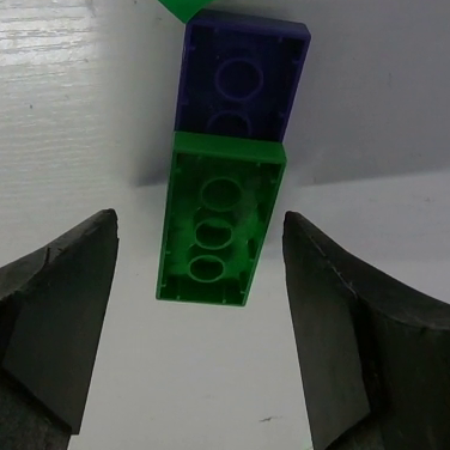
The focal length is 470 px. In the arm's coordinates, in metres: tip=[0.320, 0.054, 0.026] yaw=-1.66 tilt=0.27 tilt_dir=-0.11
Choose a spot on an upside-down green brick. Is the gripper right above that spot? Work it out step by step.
Upside-down green brick: pixel (218, 226)
Where the gripper would land: (198, 222)
Gap right in the image ≈ 0.006 m
Gap up in the image ≈ -0.001 m
Image right, in the arm's axes = (cos(yaw), sin(yaw)) = (cos(-1.66), sin(-1.66)) = (-0.089, -0.996)
Image up, in the arm's axes = (-sin(yaw), cos(yaw)) = (0.996, -0.089)
Move = gap right × image right + gap up × image up = 0.006 × (-0.089, -0.996) + (-0.001) × (0.996, -0.089) = (-0.002, -0.006) m
New position = tip + move = (0.320, 0.054) + (-0.002, -0.006) = (0.318, 0.048) m
Distance to move = √((-0.002)² + (-0.006)²) = 0.006 m
Lined up (within 0.02 m)? 0.006 < 0.02, so yes
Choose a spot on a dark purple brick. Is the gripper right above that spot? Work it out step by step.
Dark purple brick: pixel (243, 75)
Where the gripper would land: (198, 222)
Gap right in the image ≈ 0.014 m
Gap up in the image ≈ 0.048 m
Image right, in the arm's axes = (cos(yaw), sin(yaw)) = (cos(-1.66), sin(-1.66)) = (-0.089, -0.996)
Image up, in the arm's axes = (-sin(yaw), cos(yaw)) = (0.996, -0.089)
Move = gap right × image right + gap up × image up = 0.014 × (-0.089, -0.996) + 0.048 × (0.996, -0.089) = (0.047, -0.018) m
New position = tip + move = (0.320, 0.054) + (0.047, -0.018) = (0.367, 0.036) m
Distance to move = √(0.047² + (-0.018)²) = 0.050 m
Lined up (within 0.02 m)? 0.050 ≥ 0.02, so no
